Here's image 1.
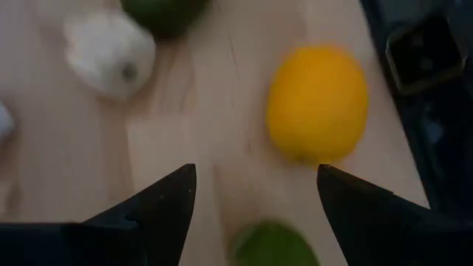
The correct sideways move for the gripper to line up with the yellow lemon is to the right.
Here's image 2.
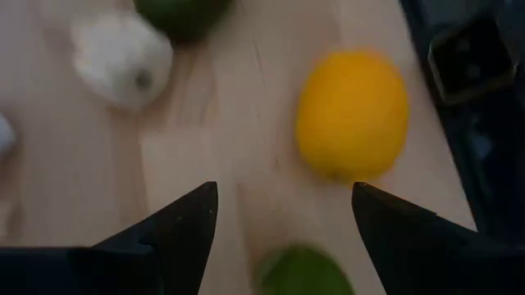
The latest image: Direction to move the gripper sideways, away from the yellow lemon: left.
